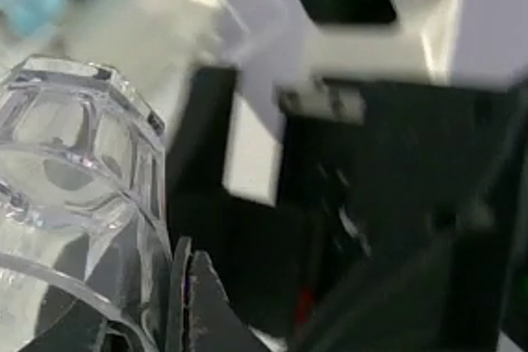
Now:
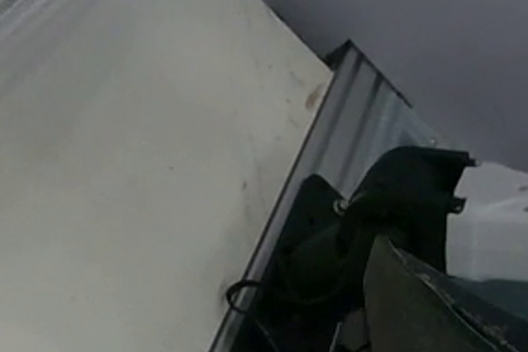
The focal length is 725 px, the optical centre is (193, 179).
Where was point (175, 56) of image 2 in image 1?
hidden
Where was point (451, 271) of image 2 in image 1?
out of view
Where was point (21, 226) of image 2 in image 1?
out of view
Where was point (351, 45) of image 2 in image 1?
hidden
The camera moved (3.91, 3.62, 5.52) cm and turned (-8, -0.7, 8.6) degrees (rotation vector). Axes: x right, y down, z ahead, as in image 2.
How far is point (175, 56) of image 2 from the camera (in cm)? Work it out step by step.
In image 1: hidden, so can't triangulate
Estimated depth: about 58.6 cm
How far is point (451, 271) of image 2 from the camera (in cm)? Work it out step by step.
In image 1: out of view, so can't triangulate
Estimated depth: about 42.9 cm
